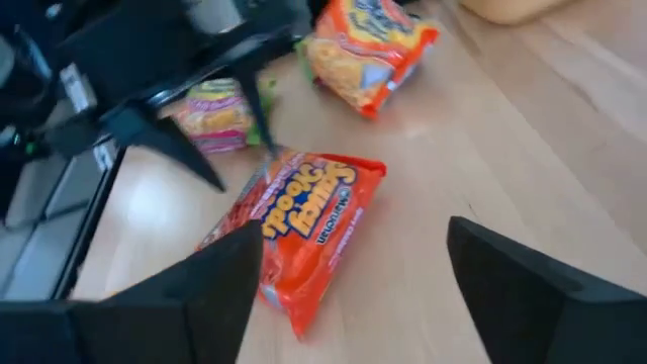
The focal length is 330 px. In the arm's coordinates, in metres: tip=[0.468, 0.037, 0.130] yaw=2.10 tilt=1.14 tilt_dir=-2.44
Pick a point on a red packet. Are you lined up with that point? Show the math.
Red packet: pixel (303, 222)
Going straight down, the gripper lands at: (415, 346)
Gap right in the picture ≈ -0.061 m
Gap up in the picture ≈ 0.081 m
Picture right, in the arm's axes = (cos(yaw), sin(yaw)) = (cos(2.10), sin(2.10)) = (-0.505, 0.863)
Picture up, in the arm's axes = (-sin(yaw), cos(yaw)) = (-0.863, -0.505)
Move = gap right × picture right + gap up × picture up = -0.061 × (-0.505, 0.863) + 0.081 × (-0.863, -0.505) = (-0.039, -0.094) m
Goal = tip + move = (0.468, 0.037) + (-0.039, -0.094) = (0.429, -0.057) m
Distance to move = √((-0.039)² + (-0.094)²) = 0.102 m
Lined up (within 0.02 m)? 0.102 ≥ 0.02, so no
